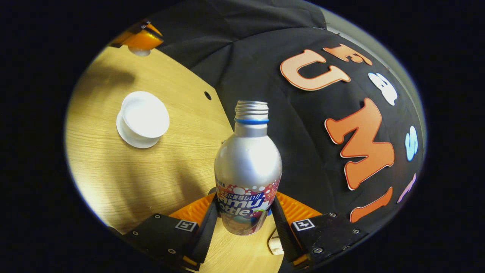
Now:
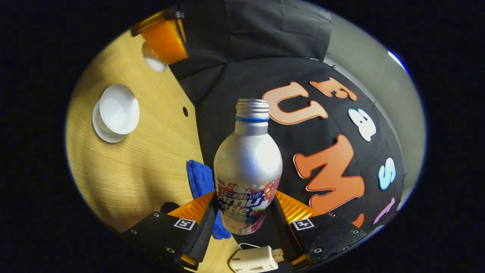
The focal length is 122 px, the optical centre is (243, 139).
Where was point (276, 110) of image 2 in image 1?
[297, 78]
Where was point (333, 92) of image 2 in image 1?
[348, 57]
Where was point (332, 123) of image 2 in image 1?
[356, 86]
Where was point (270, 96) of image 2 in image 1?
[288, 64]
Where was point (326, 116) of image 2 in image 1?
[348, 79]
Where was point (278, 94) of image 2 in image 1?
[295, 62]
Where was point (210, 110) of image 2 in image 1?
[232, 90]
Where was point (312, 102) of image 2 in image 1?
[331, 67]
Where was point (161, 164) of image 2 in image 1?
[199, 151]
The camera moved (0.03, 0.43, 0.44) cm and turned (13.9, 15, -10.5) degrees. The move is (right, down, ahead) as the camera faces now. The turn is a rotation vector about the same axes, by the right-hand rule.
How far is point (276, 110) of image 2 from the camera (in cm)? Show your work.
Match in image 1: (297, 78)
Lens distortion: too large to triangulate
Estimated depth: about 54.9 cm
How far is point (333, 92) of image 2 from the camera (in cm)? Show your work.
Match in image 1: (348, 57)
Lens distortion: too large to triangulate
Estimated depth: about 58.2 cm
